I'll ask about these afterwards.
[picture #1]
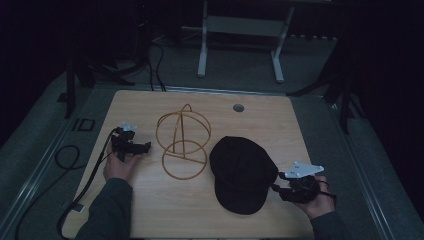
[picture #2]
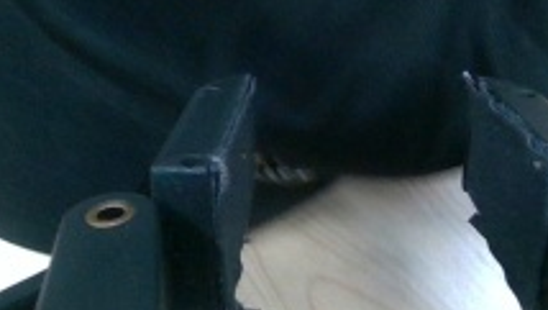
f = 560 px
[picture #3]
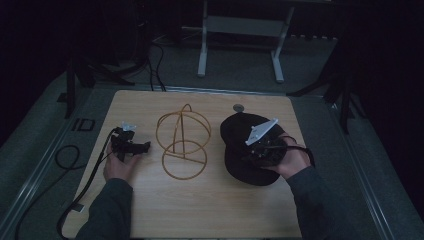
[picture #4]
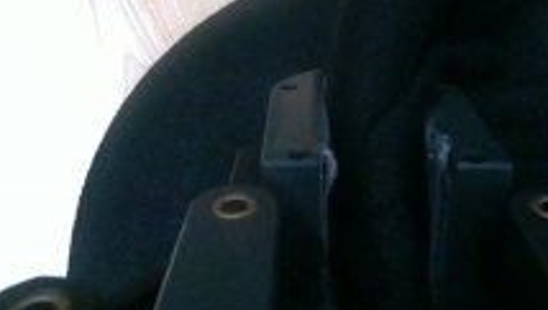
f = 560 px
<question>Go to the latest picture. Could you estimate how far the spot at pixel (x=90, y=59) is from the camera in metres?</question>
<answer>Approx. 0.271 m.</answer>
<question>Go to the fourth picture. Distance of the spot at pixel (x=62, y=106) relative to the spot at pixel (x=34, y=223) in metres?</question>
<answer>Approx. 0.055 m.</answer>
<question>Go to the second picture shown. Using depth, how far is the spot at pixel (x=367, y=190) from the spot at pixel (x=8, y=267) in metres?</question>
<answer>Approx. 0.116 m.</answer>
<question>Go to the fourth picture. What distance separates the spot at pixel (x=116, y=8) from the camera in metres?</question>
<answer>Approx. 0.274 m.</answer>
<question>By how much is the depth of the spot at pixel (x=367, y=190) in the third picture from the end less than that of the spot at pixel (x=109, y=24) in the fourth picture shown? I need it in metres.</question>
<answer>0.081 m.</answer>
